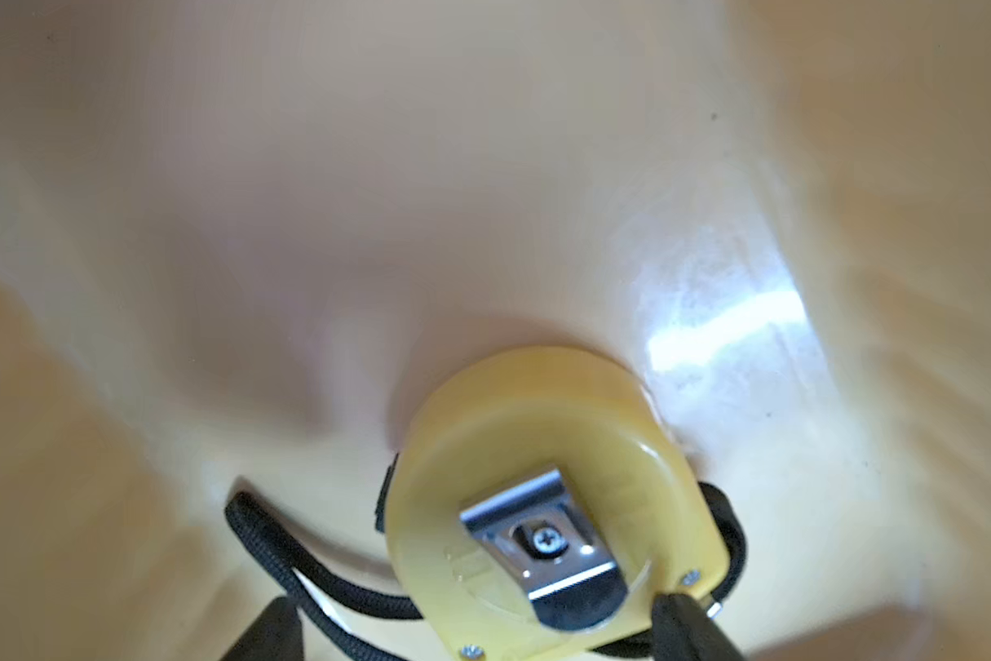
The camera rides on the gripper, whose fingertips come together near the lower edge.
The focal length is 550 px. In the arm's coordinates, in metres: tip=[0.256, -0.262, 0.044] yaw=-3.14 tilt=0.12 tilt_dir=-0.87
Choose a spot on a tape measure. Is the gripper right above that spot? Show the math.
Tape measure: pixel (546, 510)
Where the gripper would land: (473, 593)
Offset right in the image: about 0.013 m
Offset up in the image: about 0.021 m
Image right, in the arm's axes = (cos(yaw), sin(yaw)) = (cos(-3.14), sin(-3.14)) = (-1.000, -0.002)
Image up, in the arm's axes = (-sin(yaw), cos(yaw)) = (0.002, -1.000)
Move = offset right * image right + offset up * image up = 0.013 * (-1.000, -0.002) + 0.021 * (0.002, -1.000) = (-0.013, -0.021) m
Goal = tip + move = (0.256, -0.262) + (-0.013, -0.021) = (0.243, -0.283) m
Length of the move = sqrt((-0.013)^2 + (-0.021)^2) = 0.025 m
Lined up (within 0.02 m)? 0.025 >= 0.02, so no
